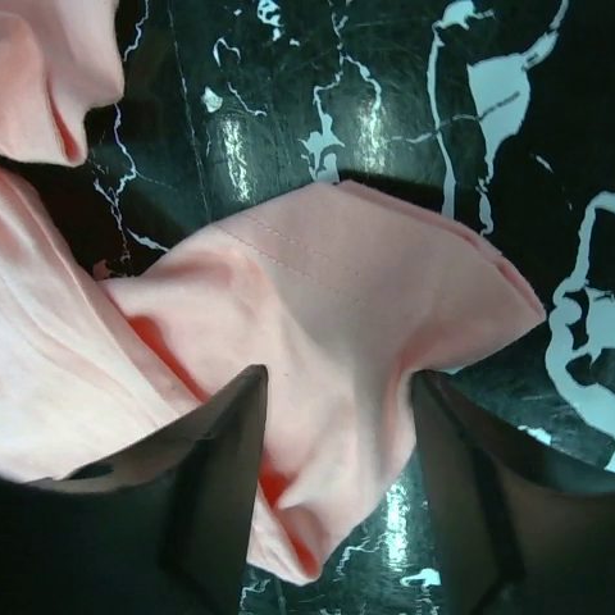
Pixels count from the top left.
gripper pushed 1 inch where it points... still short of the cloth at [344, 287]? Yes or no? no
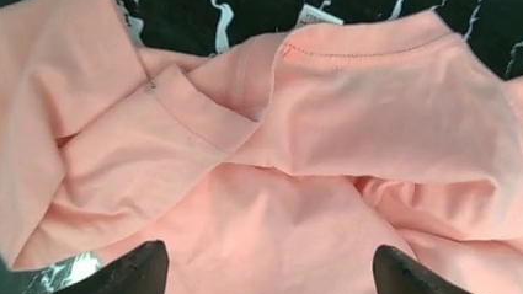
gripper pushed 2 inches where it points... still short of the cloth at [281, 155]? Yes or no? yes
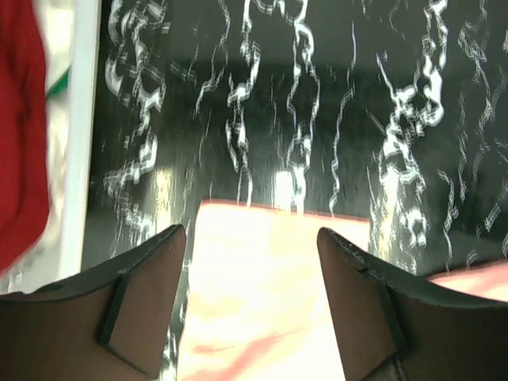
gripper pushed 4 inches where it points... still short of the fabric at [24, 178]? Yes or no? no
